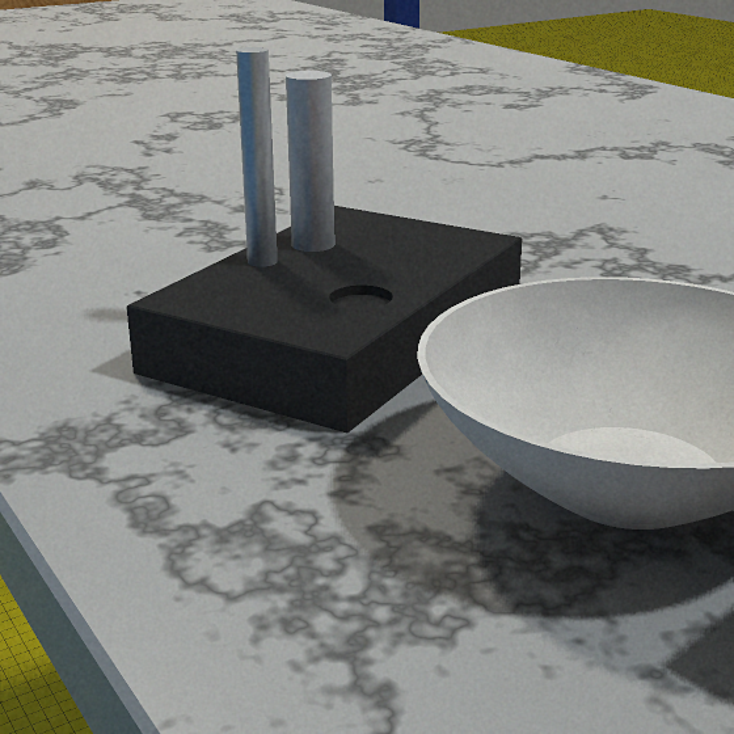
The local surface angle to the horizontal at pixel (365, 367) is 90°.
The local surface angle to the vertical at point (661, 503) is 41°.
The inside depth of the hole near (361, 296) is 3 millimetres.
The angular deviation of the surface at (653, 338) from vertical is 41°.
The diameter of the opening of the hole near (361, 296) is 19 millimetres.
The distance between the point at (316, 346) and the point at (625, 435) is 83 millimetres.
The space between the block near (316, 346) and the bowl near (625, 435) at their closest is 26 millimetres.
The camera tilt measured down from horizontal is 25°.
